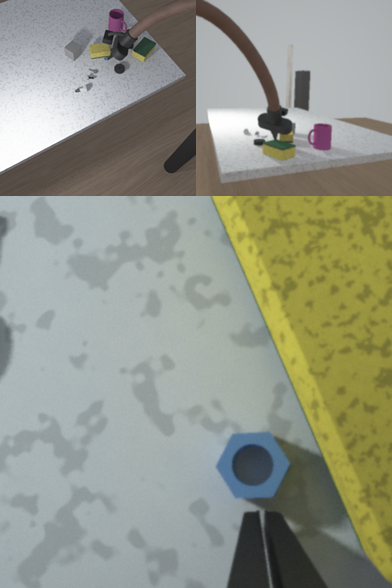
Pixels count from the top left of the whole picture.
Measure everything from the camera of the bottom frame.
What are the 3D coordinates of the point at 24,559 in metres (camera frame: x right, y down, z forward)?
(-0.038, 0.037, 0.122)

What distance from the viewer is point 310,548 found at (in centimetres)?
11.1

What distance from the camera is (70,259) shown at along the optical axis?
132 mm

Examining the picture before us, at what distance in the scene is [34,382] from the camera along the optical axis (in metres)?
0.129

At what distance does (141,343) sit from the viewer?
125 mm

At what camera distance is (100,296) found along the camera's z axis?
0.129 m

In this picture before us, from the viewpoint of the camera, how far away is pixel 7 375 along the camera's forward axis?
0.131 metres

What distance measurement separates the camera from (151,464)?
0.120 m

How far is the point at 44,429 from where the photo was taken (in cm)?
12.6

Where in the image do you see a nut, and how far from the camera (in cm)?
(231,465), 11.0 cm

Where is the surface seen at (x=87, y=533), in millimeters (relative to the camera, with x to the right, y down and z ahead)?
(-24, 31, 120)
